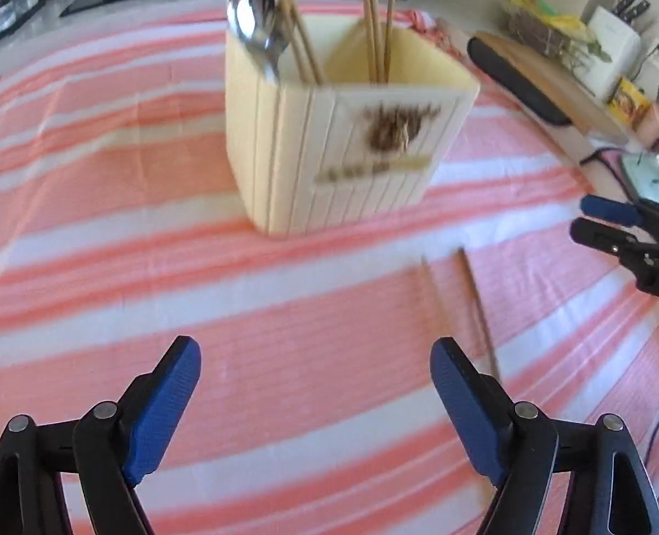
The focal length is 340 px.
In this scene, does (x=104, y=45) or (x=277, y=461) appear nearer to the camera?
(x=277, y=461)

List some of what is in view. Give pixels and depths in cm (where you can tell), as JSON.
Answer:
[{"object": "pink-striped tablecloth", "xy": [98, 218], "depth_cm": 22.0}, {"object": "knife block", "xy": [614, 38]}, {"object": "cream two-compartment utensil holder", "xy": [344, 136], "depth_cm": 18.0}]

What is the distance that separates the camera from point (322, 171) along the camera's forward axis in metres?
0.201

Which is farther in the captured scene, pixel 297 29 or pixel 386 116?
pixel 297 29

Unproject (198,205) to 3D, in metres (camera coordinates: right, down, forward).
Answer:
(-0.103, -0.048, 0.247)

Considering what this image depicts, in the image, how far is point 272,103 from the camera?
0.153 m

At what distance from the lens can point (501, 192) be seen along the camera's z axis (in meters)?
0.333

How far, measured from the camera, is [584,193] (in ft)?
1.219

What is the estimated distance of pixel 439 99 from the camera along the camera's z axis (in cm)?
18.1

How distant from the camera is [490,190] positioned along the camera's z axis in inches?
12.95

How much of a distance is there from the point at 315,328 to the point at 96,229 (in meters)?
0.184

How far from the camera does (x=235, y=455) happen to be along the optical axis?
166 millimetres

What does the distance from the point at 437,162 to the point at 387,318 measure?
12.4 centimetres

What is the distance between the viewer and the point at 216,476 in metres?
0.157

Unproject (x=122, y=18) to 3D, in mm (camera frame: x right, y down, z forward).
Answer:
(-327, -396, 349)

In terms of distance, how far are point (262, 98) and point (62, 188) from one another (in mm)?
216

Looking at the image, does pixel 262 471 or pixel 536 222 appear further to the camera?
pixel 536 222

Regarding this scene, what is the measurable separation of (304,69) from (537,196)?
30.8cm
